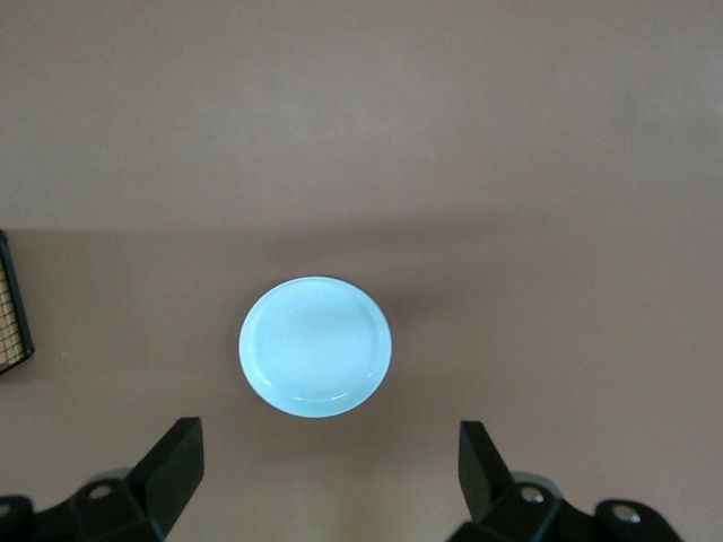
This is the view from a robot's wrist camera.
Query: Camera-to-pixel 257,175 range? A rough figure will do. Use a full sentence.
Result: In camera coordinates, pixel 257,175 has a depth of 50 cm.
Query: I want to know how far pixel 277,338 is from the camera. A rough figure will do. Use a full sentence.
Result: Looking through the camera, pixel 277,338 is about 54 cm away.
Query: Measured from the camera, is pixel 78,166 farther than pixel 148,446? (yes/no)
Result: No.
Query: depth of pixel 244,233
A rough figure will do. Use a full sentence.
Result: Relative to the camera, pixel 244,233 sits at a depth of 52 cm.
Query: Tell me the distance between the camera and pixel 604,381. A rough figure will do. Use a full sentence.
Result: As far as I can tell, pixel 604,381 is 58 cm from the camera.
Query: Give me the depth of pixel 348,352. A rough figure will do. Use a full sentence.
Result: The camera is separated from pixel 348,352 by 55 cm.
